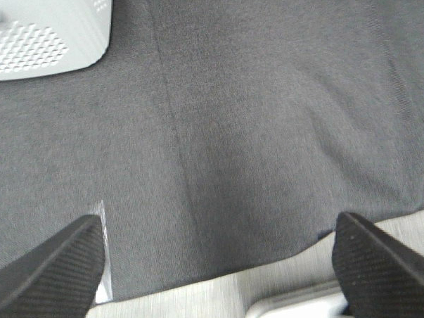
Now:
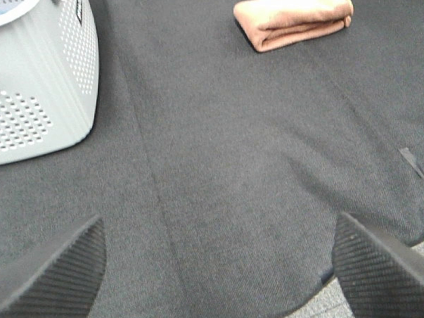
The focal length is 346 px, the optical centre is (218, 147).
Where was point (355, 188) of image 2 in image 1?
[369, 154]
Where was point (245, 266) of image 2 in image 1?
[252, 217]
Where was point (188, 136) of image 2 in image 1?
[210, 70]
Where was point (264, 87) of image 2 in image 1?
[300, 17]
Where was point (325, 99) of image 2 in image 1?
[365, 43]
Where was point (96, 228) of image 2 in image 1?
on the gripper
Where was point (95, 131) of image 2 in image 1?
[111, 49]
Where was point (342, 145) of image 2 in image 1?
[368, 105]
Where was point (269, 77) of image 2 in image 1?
[309, 3]
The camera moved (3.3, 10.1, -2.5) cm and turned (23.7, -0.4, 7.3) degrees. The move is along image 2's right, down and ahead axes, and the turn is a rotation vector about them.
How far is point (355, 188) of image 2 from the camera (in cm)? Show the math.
Match in image 1: (369, 154)
Lens distortion: small
With the camera's turn undone = (369, 154) rotated by (-23.7, 0.4, -7.3) degrees = (395, 285)
Parallax in y = 285 - 188 = 97 px
Pixels from centre = 285 - 147 = 138 px
Depth = (focal length × move down - pixels from centre × move ahead) / parallax = (346 × 10.1 - 138 × (-2.5)) / 97 = (3494.6 - (-345)) / 97 = 3839.6 / 97 = 39.6 cm
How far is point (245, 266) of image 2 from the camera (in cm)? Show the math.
Match in image 1: (252, 217)
Lens distortion: small
With the camera's turn undone = (252, 217) rotated by (-23.7, 0.4, -7.3) degrees = (282, 384)
Parallax in y = 384 - 266 = 118 px
Pixels from centre = 384 - 147 = 237 px
Depth = (focal length × move down - pixels from centre × move ahead) / parallax = (346 × 10.1 - 237 × (-2.5)) / 118 = (3494.6 - (-592.5)) / 118 = 4087.1 / 118 = 34.6 cm
